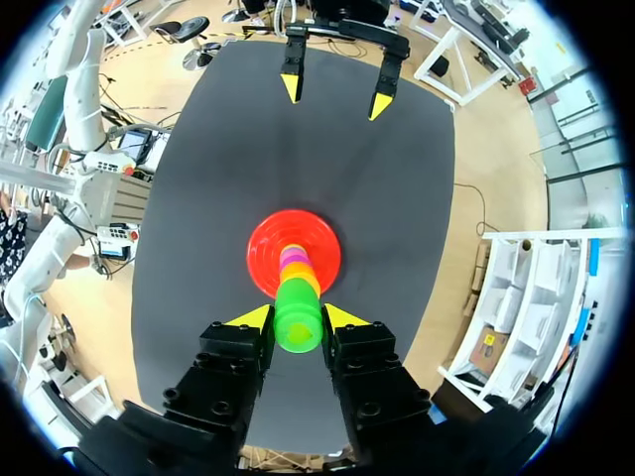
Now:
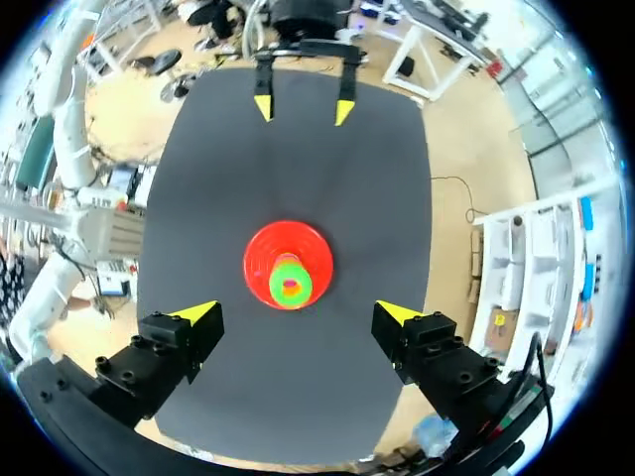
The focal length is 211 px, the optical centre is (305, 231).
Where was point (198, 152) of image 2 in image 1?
[215, 125]
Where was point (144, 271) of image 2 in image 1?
[144, 242]
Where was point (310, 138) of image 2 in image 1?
[334, 125]
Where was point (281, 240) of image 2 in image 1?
[289, 229]
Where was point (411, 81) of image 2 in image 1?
[442, 82]
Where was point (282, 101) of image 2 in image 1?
[310, 84]
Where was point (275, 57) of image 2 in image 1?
[310, 33]
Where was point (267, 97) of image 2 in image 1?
[295, 77]
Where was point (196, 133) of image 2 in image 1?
[215, 105]
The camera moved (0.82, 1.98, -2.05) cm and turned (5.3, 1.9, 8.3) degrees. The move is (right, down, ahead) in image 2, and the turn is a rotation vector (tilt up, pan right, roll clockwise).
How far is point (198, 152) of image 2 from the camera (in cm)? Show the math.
Same point in image 1: (215, 125)
Lens distortion: too large to triangulate
Estimated depth ≈ 42.0 cm
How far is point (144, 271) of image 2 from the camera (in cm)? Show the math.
Same point in image 1: (144, 242)
Lens distortion: too large to triangulate
Estimated depth ≈ 37.9 cm
